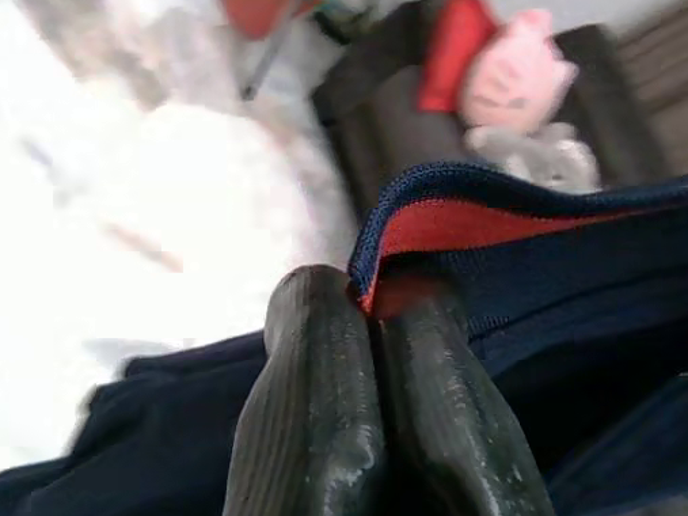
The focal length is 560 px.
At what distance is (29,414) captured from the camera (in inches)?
28.14

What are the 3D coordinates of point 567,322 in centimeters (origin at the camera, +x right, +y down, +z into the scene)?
(4.8, 1.4, 12.0)

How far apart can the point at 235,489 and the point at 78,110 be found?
42.13 inches

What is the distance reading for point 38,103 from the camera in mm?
904

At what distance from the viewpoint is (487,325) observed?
115 millimetres

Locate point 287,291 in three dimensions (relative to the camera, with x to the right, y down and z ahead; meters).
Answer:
(-0.008, 0.005, 0.081)

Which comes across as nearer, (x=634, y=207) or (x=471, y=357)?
(x=471, y=357)

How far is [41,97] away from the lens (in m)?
0.914

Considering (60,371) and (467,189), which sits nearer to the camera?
(467,189)

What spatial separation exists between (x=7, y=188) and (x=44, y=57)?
0.974 ft

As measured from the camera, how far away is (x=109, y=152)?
39.09 inches

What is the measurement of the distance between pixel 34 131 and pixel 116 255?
243 millimetres

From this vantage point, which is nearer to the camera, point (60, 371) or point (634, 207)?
point (634, 207)

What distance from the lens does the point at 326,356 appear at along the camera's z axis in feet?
0.204

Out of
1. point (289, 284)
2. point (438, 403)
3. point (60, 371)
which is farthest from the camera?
point (60, 371)

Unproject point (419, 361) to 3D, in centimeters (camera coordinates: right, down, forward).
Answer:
(0.9, 1.2, 6.5)

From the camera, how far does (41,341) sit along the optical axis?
30.02 inches

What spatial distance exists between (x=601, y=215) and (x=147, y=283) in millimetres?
944

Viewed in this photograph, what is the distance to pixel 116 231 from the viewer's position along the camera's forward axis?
0.938m

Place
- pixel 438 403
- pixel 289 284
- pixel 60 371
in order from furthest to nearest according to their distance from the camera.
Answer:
1. pixel 60 371
2. pixel 289 284
3. pixel 438 403

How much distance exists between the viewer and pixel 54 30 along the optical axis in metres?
1.001

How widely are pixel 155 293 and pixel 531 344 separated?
0.924 metres

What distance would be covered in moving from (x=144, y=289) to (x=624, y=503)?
911 mm
